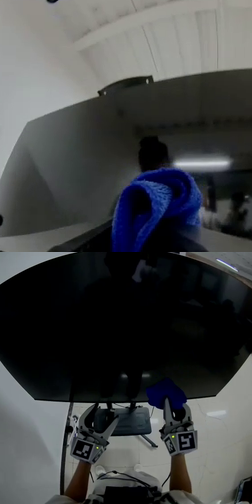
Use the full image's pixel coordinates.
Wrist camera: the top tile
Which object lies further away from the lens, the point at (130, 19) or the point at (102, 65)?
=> the point at (102, 65)
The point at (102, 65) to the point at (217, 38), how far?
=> 1.41 m
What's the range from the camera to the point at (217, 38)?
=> 1.19 m
